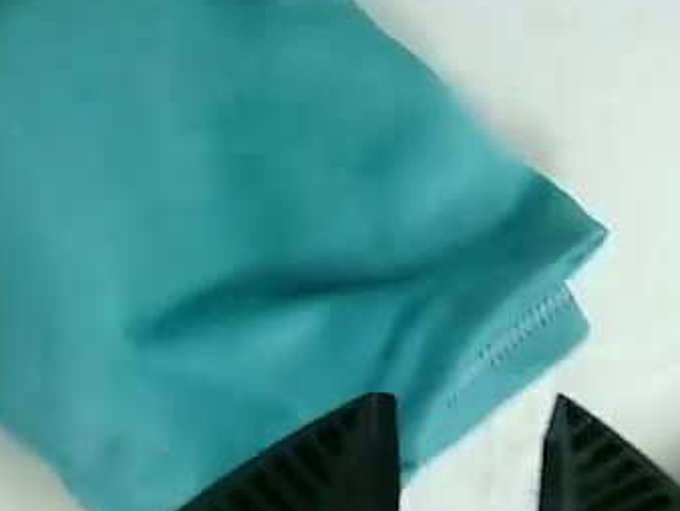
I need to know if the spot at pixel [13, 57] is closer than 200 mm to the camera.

No.

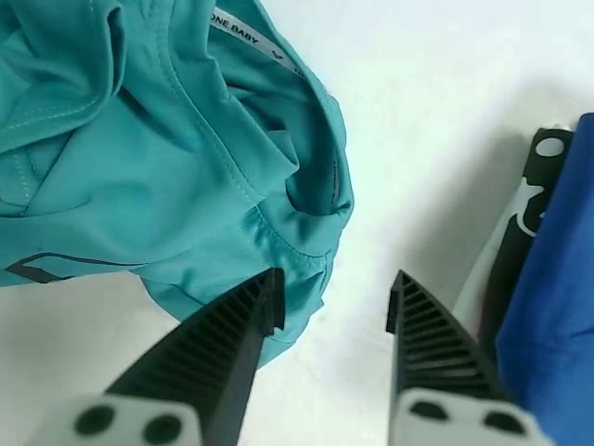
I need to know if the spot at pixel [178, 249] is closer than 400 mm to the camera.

Yes.

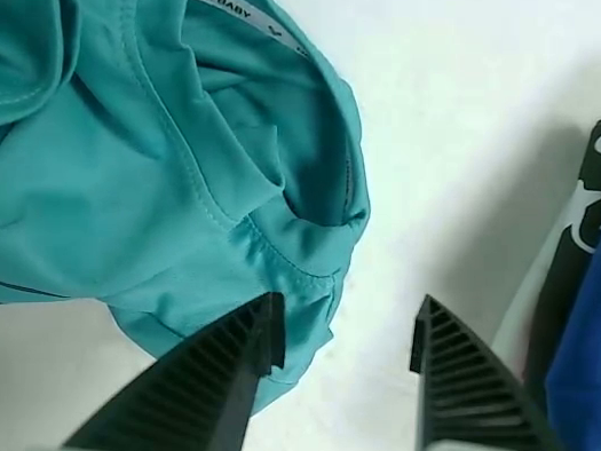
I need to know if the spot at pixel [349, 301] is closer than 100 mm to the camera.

No.

